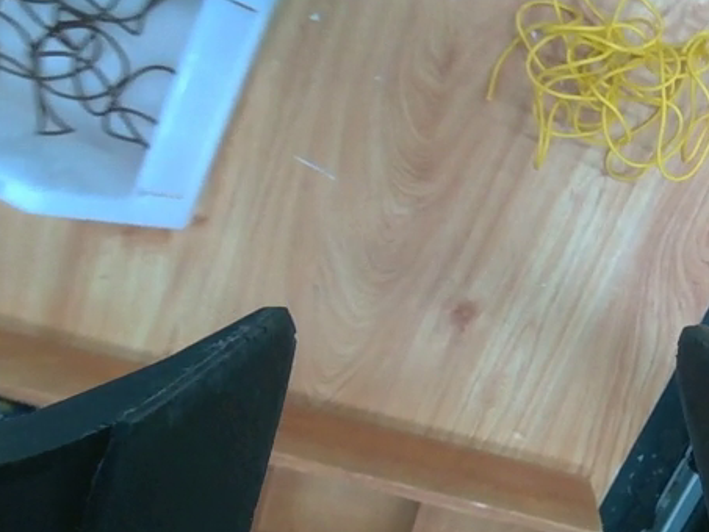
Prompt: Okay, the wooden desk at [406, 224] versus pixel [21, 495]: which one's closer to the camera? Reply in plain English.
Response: In the depth comparison of the wooden desk at [406, 224] and pixel [21, 495], the closer one is pixel [21, 495].

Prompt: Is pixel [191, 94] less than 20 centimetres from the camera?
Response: No.

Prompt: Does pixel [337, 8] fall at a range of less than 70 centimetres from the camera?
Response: Yes.

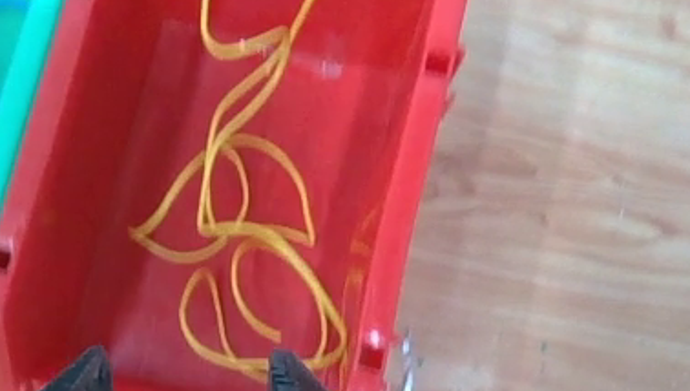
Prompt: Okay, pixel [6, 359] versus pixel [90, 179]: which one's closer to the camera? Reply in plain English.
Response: In the depth comparison of pixel [6, 359] and pixel [90, 179], the closer one is pixel [6, 359].

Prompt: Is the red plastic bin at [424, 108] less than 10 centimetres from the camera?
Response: No.

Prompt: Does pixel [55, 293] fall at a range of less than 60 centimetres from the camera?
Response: Yes.

